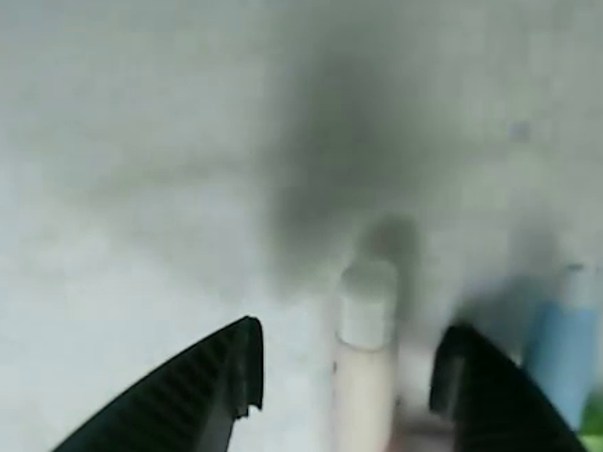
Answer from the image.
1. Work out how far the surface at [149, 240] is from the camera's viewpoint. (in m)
0.130
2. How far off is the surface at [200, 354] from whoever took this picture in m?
0.115
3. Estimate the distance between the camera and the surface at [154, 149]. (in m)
0.119
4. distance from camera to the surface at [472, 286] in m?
0.113
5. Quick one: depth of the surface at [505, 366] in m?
0.113
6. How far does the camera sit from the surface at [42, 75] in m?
0.118
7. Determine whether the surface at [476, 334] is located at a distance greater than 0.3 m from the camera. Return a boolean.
false
